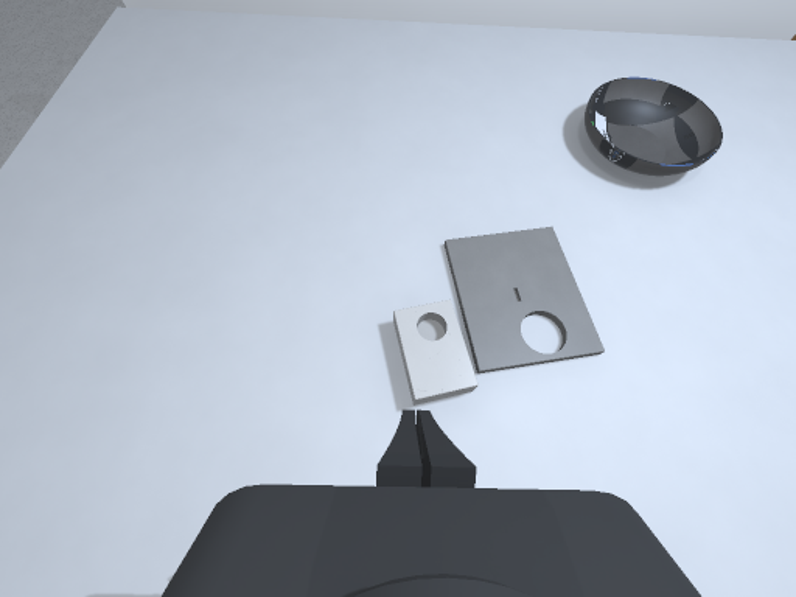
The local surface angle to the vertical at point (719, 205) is 90°.
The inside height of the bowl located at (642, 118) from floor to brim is 3.9 cm.
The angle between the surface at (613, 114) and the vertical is 60°.
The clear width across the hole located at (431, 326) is 2.7 cm.
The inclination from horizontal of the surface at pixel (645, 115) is 30°.
